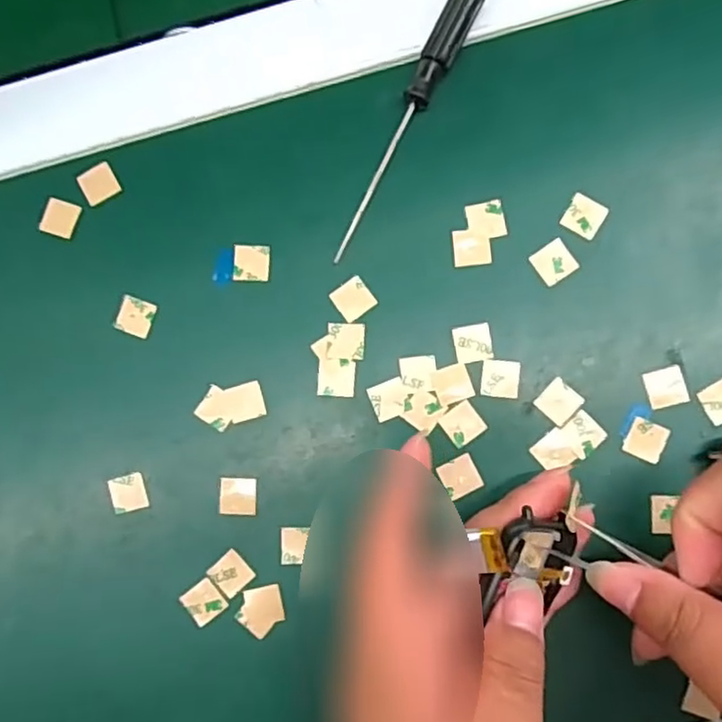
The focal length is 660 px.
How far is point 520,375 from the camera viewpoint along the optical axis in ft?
0.904

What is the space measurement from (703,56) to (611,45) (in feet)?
0.125

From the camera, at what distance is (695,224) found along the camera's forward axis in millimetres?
278

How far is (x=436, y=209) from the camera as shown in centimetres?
28.5

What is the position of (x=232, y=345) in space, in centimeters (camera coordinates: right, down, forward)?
(-5.6, -0.6, 28.7)

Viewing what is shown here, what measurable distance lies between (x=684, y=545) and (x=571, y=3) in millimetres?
224

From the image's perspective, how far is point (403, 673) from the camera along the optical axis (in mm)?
197

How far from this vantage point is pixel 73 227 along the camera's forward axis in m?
0.295

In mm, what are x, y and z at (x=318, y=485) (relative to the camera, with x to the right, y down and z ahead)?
(-18, 53, 276)

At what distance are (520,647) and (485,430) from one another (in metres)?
0.090

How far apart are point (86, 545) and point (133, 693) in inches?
2.61

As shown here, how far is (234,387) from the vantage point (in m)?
0.284

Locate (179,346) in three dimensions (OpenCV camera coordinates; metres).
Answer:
(-0.079, -0.006, 0.288)

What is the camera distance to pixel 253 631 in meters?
0.270

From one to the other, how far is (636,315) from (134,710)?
26.9 centimetres

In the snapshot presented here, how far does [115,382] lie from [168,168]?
0.097 meters

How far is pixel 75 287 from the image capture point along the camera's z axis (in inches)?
11.44

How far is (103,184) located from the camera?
0.297m
